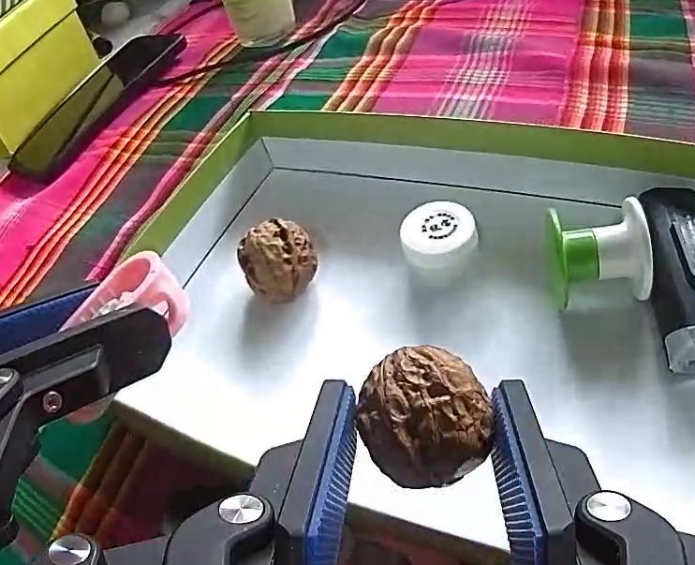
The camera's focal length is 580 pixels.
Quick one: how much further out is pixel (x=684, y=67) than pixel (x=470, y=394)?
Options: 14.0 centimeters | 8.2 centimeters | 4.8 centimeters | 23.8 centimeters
14.0 centimeters

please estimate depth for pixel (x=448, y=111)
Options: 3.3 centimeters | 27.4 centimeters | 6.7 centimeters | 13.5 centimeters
27.4 centimeters

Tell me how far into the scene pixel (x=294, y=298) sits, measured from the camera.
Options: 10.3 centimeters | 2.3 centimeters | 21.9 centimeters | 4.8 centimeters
21.9 centimeters

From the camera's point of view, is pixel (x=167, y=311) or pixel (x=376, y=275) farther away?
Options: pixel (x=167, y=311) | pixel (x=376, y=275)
pixel (x=376, y=275)

